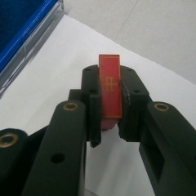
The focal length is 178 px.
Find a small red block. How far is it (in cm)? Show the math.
Location: (109, 86)
Edge pixels: (109, 54), (112, 127)
Apparent size = √((112 − 109)² + (127 − 54)²) = 73 px
Real size ≈ 4.3 cm
Depth = focal length × real size / apparent size = 178 × 4.3 / 73 = 10.5 cm
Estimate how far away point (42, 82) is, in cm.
12.9
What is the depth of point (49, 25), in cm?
14.0
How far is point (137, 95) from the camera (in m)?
0.083
